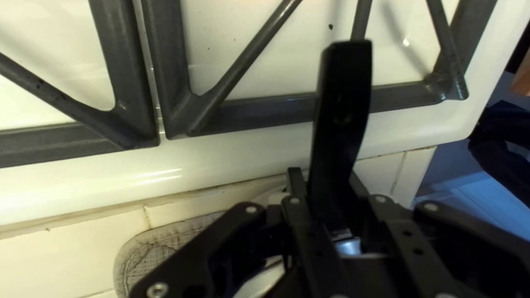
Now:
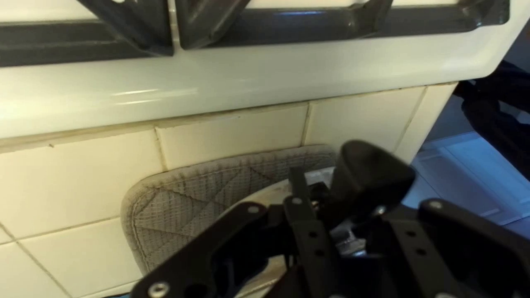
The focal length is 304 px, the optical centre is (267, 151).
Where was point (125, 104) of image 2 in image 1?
[116, 189]
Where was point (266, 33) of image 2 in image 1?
[242, 121]
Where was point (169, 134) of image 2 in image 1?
[158, 210]
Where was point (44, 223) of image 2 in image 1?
out of view
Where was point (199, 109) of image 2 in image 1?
[185, 188]
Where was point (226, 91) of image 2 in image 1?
[210, 171]
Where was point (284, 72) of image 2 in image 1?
[264, 150]
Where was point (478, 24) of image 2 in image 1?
[443, 98]
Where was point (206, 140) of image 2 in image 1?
[194, 214]
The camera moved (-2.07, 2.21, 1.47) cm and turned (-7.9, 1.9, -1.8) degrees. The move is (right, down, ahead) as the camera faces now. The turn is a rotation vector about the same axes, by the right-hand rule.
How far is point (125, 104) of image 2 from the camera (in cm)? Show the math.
In image 1: (116, 189)
Lens distortion: small
With the camera's turn undone = (116, 189) rotated by (7.9, -1.9, 1.8) degrees = (104, 142)
Shift in y = 142 − 104 = 38 px
Pixels from centre = 142 − 151 = -9 px
Depth = (focal length × move down − pixels from centre × move ahead) / shift = (304 × 2.21 − (-9) × 1.47) / 38 = (671.84 − (-13.23)) / 38 = 685.07 / 38 = 18.0 cm
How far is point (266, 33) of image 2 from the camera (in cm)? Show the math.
In image 1: (242, 121)
Lens distortion: small
With the camera's turn undone = (242, 121) rotated by (7.9, -1.9, 1.8) degrees = (233, 77)
Shift in y = 77 − 33 = 44 px
Pixels from centre = 77 − 151 = -74 px
Depth = (focal length × move down − pixels from centre × move ahead) / shift = (304 × 2.21 − (-74) × 1.47) / 44 = (671.84 − (-108.78)) / 44 = 780.62 / 44 = 17.7 cm
